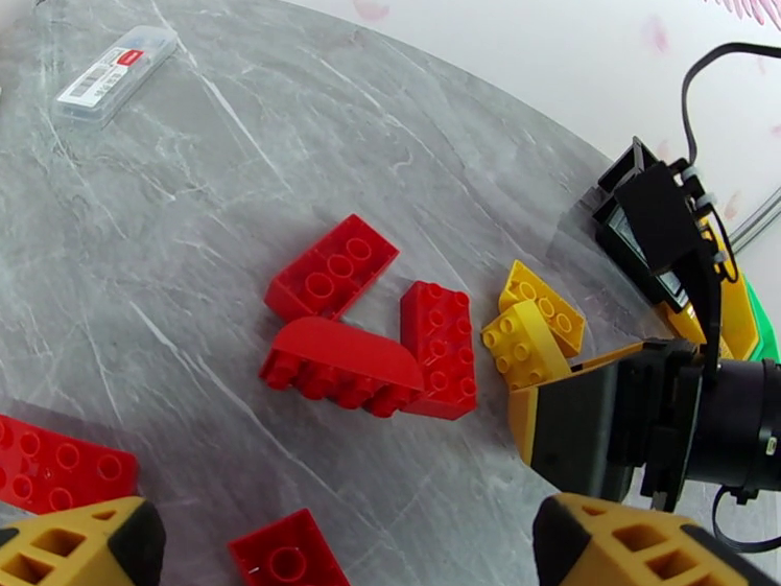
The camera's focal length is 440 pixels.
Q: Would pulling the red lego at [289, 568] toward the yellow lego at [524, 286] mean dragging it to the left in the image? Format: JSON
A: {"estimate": "no"}
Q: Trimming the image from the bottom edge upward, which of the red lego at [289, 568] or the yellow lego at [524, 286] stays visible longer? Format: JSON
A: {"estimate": "the yellow lego"}
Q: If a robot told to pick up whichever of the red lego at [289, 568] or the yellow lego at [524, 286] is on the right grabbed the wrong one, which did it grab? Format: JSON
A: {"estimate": "the red lego"}
